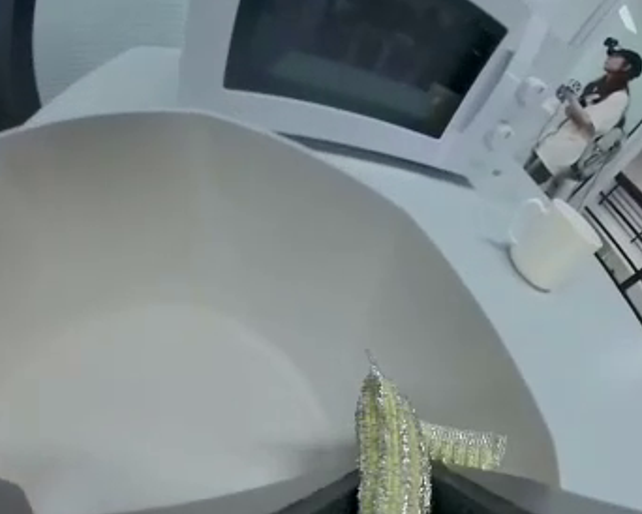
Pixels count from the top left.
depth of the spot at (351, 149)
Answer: 37.5 cm
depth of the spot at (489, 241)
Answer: 31.2 cm
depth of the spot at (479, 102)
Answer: 30.9 cm
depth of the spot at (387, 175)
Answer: 35.3 cm
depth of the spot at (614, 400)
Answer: 16.7 cm
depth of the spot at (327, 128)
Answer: 32.4 cm
